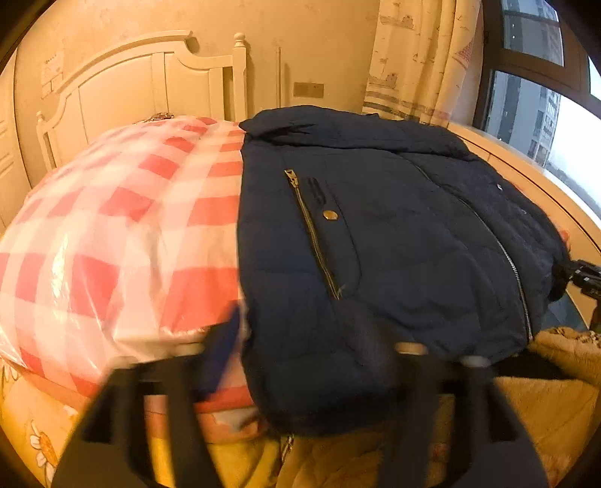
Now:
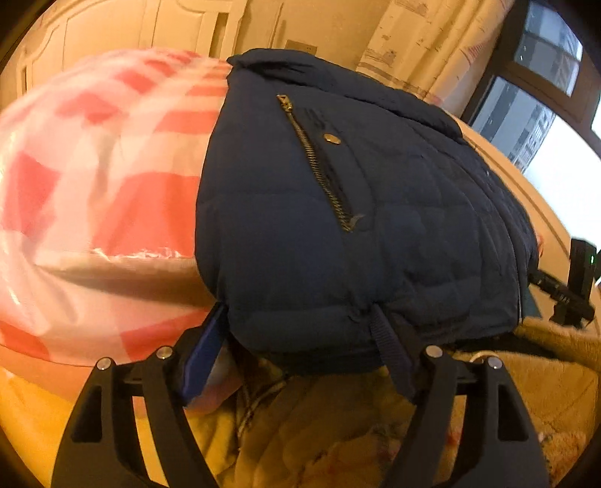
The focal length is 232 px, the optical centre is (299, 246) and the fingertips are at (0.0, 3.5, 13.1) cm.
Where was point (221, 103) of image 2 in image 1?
[239, 185]
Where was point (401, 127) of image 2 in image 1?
[402, 173]
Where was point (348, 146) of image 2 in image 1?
[344, 219]
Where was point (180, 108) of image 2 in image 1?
[205, 195]
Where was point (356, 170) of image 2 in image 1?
[349, 245]
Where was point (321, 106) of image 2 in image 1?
[325, 172]
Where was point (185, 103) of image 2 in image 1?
[208, 188]
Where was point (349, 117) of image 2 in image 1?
[350, 180]
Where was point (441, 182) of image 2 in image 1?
[430, 236]
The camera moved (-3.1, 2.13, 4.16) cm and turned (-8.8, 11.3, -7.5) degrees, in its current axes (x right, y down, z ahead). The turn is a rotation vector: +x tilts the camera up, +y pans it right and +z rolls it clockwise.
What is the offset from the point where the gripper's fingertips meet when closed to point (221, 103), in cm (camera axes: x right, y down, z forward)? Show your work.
Match in image 1: (239, 185)
Lens distortion: too large to triangulate
Estimated depth ≈ 20.8 cm
Right of the camera ≈ -8.6 cm
Down from the camera ≈ -15.7 cm
From the fingertips = (right, down, depth) − fingertips = (-8.6, -15.7, 20.8) − (0.0, 3.5, 13.1) = (-8.6, -19.2, 7.7) cm
Between the fingers? no
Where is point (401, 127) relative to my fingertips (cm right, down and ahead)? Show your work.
Match in image 1: (402, 173)
Lens distortion: too large to triangulate
Estimated depth ≈ 25.0 cm
Right of the camera ≈ 13.2 cm
Down from the camera ≈ -15.3 cm
From the fingertips = (right, down, depth) − fingertips = (13.2, -15.3, 25.0) − (0.0, 3.5, 13.1) = (13.2, -18.8, 11.9) cm
Between the fingers? no
